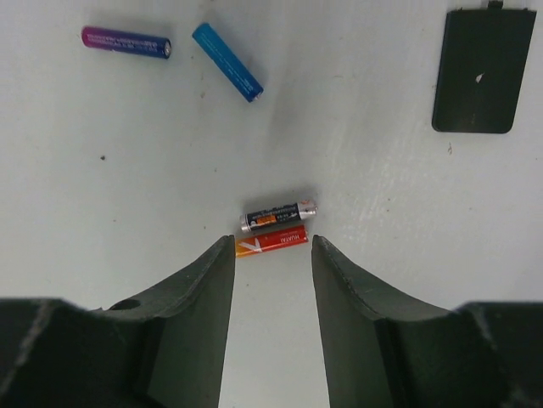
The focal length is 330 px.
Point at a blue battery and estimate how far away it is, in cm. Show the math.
Position in the image: (226, 62)
Endpoints: (198, 27), (257, 96)
Span in pixels = √((257 - 198)² + (96 - 27)²) = 91 px
Physical span ≈ 4.3 cm
Depth = focal length × physical span / span in pixels = 330 × 4.3 / 91 = 15.6 cm
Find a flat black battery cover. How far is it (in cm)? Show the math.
Position in the image: (484, 70)
Endpoints: (440, 62), (523, 74)
Span in pixels = √((523 - 440)² + (74 - 62)²) = 84 px
Physical span ≈ 3.9 cm
Depth = focal length × physical span / span in pixels = 330 × 3.9 / 84 = 15.3 cm
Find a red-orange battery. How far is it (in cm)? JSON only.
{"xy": [271, 242], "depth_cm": 18.4}
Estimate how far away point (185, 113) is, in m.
0.18
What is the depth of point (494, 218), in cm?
18.1
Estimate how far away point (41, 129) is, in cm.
18.7
